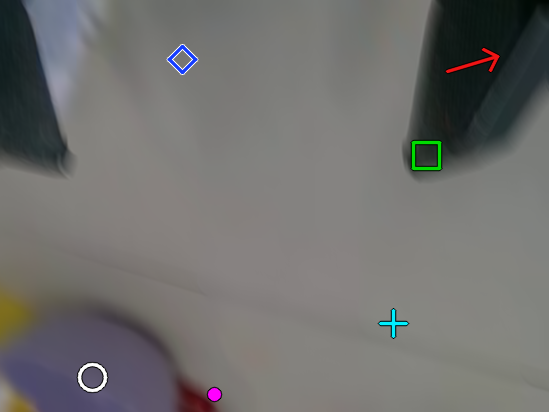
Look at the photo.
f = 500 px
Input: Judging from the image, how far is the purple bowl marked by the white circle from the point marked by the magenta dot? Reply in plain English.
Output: About 11.0 cm.
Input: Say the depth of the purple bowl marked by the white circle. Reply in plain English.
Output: Around 33.4 cm.
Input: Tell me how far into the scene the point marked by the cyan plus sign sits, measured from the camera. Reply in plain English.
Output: Its depth is about 25.3 cm.
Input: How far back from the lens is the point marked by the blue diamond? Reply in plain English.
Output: About 18.2 cm.
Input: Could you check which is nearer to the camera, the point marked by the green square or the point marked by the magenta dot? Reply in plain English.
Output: The point marked by the green square is nearer the lens.
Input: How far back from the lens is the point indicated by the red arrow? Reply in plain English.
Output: That's 6.2 cm.
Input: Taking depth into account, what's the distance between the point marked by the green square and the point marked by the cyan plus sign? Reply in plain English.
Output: I get 18.0 cm.
